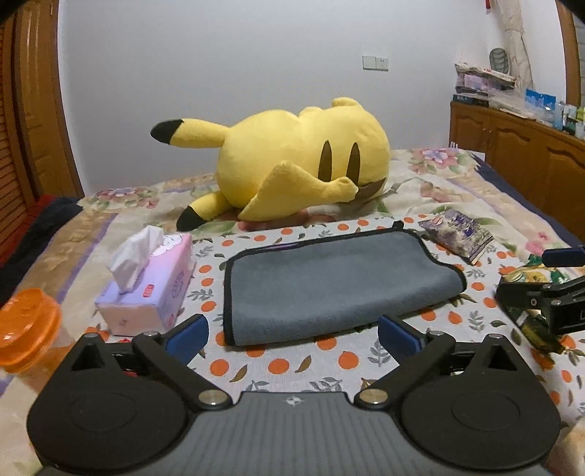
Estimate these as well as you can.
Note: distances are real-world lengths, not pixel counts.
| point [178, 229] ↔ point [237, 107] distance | 111.9 cm |
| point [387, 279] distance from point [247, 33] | 152.2 cm |
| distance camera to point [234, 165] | 49.9 cm |
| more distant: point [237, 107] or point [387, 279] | point [237, 107] |
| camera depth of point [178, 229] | 55.4 cm |
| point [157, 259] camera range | 31.9 cm |
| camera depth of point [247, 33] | 111.8 cm |
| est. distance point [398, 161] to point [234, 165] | 59.5 cm |
